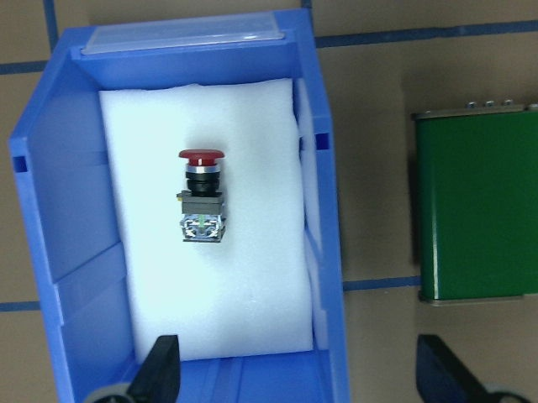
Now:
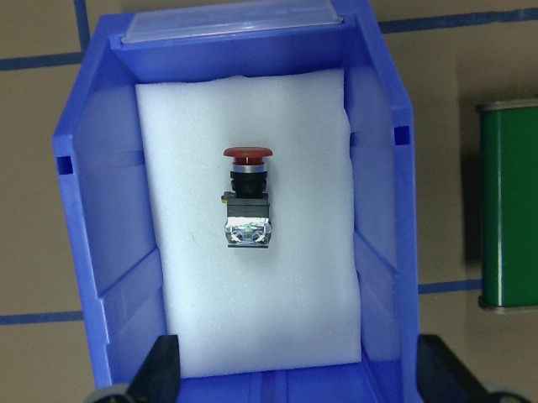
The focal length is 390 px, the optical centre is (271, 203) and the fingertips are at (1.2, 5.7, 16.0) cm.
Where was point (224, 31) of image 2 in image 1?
[176, 44]
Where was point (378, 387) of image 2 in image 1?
[324, 373]
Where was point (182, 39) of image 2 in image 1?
[138, 51]
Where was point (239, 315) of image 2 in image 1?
[198, 305]
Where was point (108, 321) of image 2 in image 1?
[63, 304]
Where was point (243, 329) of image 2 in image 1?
[202, 318]
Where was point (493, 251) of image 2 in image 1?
[428, 249]
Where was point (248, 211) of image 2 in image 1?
[202, 208]
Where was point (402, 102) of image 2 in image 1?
[322, 111]
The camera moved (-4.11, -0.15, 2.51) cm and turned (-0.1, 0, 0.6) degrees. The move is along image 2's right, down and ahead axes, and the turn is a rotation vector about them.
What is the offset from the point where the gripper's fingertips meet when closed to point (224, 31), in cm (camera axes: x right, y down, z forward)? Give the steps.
Same point in image 1: (176, 44)
Lens distortion: small
Corrected for the turn = (176, 44) rotated by (0.1, 0, -0.6) degrees = (174, 44)
Shift in x = 174 − 224 = -50 px
Pixels from centre = 174 − 271 = -97 px
Depth = (focal length × move right − pixels from centre × move ahead) / shift = (390 × (-4.11) − (-97) × 2.51) / (-50) = (-1602.9 − (-243.47)) / (-50) = -1359.43 / (-50) = 27.2 cm
Right of the camera = (x − centre x) × depth / focal length = (224 − 271) × 27.2 / 390 = -3.3 cm
Down from the camera = (y − centre y) × depth / focal length = (31 − 203) × 27.2 / 390 = -12.0 cm
Offset = (right, down, depth) − fingertips = (-3.3, -12.0, 27.2) − (1.2, 5.7, 16.0) = (-4.5, -17.7, 11.2) cm
Between the fingers? no
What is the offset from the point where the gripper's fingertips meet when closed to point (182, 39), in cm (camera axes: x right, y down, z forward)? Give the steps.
Same point in image 1: (138, 51)
Lens distortion: small
Corrected for the turn = (138, 51) rotated by (0.1, 0, -0.6) degrees = (136, 52)
Shift in x = 136 − 182 = -46 px
Pixels from centre = 136 − 271 = -135 px
Depth = (focal length × move right − pixels from centre × move ahead) / shift = (390 × (-4.11) − (-135) × 2.51) / (-46) = (-1602.9 − (-338.85)) / (-46) = -1264.05 / (-46) = 27.5 cm
Right of the camera = (x − centre x) × depth / focal length = (182 − 271) × 27.5 / 390 = -6.3 cm
Down from the camera = (y − centre y) × depth / focal length = (39 − 203) × 27.5 / 390 = -11.6 cm
Offset = (right, down, depth) − fingertips = (-6.3, -11.6, 27.5) − (1.2, 5.7, 16.0) = (-7.5, -17.3, 11.5) cm
Between the fingers? no
